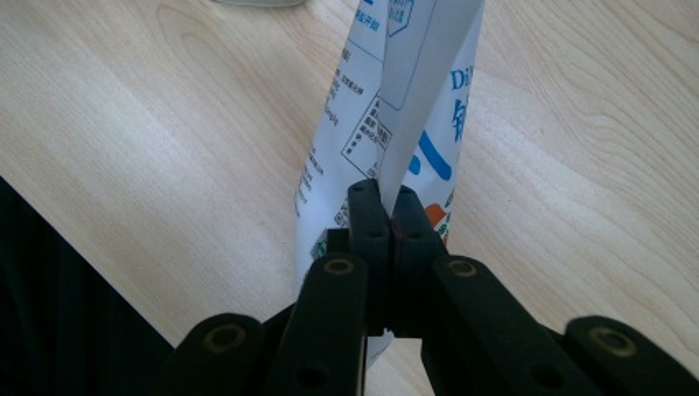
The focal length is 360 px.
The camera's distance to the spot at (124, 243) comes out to 217 mm.
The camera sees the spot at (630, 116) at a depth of 218 mm.
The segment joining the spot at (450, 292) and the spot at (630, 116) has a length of 226 mm.
